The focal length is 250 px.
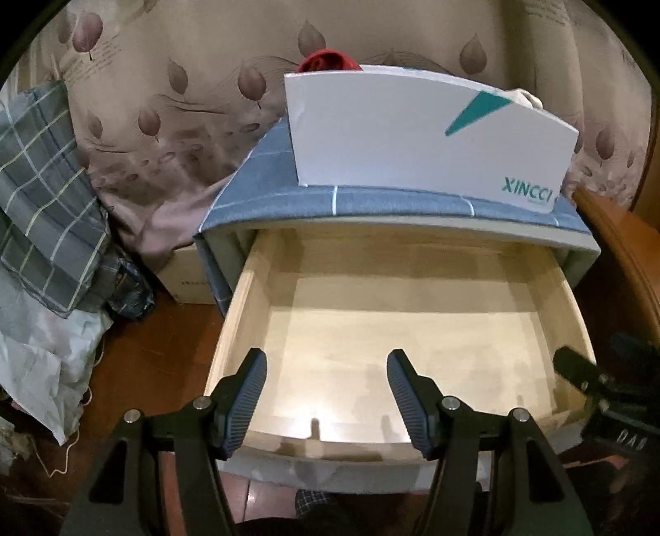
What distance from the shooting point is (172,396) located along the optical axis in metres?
0.542

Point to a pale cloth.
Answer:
(526, 97)

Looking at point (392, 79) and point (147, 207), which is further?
point (147, 207)

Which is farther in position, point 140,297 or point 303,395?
point 140,297

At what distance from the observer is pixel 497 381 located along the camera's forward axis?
23.6 cm

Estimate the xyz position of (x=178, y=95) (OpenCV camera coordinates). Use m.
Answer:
(-0.309, -0.394, 0.353)

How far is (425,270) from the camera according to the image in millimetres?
346

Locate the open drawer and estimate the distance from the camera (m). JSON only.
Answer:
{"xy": [239, 305], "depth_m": 0.240}

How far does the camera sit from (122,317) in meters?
0.711

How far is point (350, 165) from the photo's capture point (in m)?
0.218

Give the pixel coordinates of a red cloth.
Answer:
(326,62)

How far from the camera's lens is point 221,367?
0.199m

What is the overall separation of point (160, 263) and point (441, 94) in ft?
2.274

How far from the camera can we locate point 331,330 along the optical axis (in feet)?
0.978

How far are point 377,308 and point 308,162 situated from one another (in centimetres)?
19.1

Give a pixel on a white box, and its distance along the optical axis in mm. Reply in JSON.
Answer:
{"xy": [412, 136], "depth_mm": 184}

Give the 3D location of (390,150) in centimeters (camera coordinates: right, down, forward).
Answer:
(5.7, -11.9, 19.9)

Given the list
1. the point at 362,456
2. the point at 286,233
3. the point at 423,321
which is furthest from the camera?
the point at 286,233

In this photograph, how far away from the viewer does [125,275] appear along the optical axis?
0.585 metres

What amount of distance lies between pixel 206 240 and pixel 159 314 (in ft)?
2.169

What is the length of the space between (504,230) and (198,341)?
2.411ft
